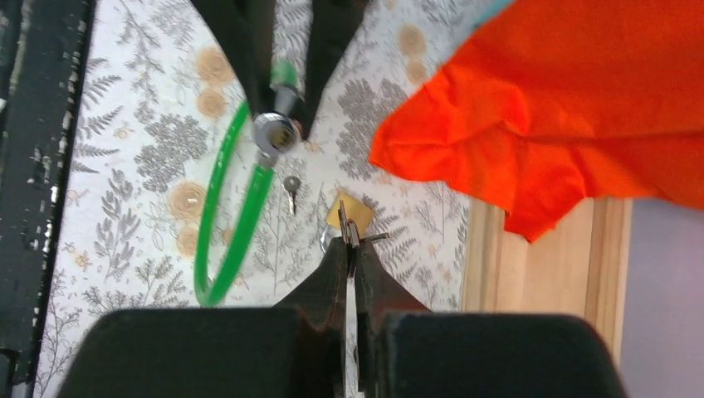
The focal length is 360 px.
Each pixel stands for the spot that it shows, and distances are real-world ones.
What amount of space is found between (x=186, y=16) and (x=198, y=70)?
5.6 cm

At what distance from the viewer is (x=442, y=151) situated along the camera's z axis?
1.493 ft

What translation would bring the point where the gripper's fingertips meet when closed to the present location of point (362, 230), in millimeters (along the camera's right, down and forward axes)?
(9, 14, 265)

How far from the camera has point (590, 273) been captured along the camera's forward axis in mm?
533

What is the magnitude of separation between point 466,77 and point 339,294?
406 mm

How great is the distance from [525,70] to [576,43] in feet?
0.233

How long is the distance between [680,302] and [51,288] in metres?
0.723

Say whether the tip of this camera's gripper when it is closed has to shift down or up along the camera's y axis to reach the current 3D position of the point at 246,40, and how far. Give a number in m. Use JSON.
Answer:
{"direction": "up", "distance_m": 0.086}

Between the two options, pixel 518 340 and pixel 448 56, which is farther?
pixel 448 56

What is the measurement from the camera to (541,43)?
33.8cm

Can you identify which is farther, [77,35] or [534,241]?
[534,241]

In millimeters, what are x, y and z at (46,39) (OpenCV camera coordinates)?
(-288, -153, 332)

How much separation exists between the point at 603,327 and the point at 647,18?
0.427m

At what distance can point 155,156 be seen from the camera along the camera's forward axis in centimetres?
36.1

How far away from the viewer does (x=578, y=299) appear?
0.530m

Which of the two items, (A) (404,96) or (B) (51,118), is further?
(A) (404,96)

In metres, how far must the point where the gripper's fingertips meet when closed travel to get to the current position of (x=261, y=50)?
0.102

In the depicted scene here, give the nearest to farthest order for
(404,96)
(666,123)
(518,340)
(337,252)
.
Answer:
(518,340), (337,252), (666,123), (404,96)

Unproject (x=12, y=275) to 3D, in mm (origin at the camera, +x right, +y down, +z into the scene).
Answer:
(-310, 66, 322)

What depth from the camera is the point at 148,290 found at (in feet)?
1.173

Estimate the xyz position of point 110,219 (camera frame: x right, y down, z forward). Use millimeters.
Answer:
(-240, 16, 348)

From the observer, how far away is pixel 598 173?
0.495m

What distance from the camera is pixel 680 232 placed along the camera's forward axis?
0.474m

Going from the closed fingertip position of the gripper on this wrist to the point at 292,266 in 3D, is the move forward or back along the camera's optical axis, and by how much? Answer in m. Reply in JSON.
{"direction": "forward", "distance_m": 0.254}

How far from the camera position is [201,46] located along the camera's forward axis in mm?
374

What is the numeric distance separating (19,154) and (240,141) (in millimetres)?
194

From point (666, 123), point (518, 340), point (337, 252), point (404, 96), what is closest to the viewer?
point (518, 340)
